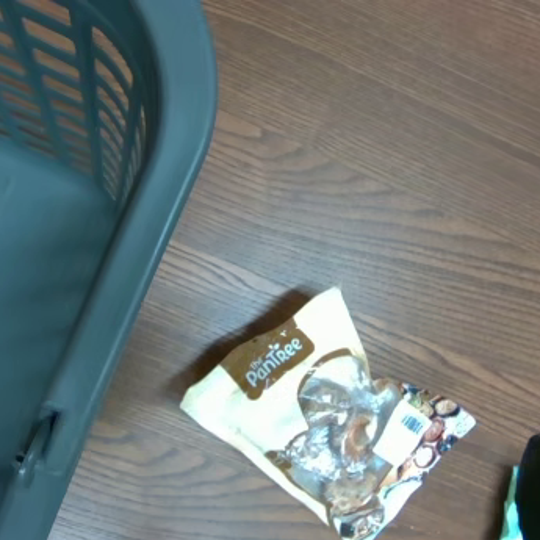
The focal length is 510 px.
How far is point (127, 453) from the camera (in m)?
0.417
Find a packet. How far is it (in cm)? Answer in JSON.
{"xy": [343, 432], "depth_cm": 41.6}
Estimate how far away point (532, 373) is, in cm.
48.2
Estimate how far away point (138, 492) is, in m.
0.416
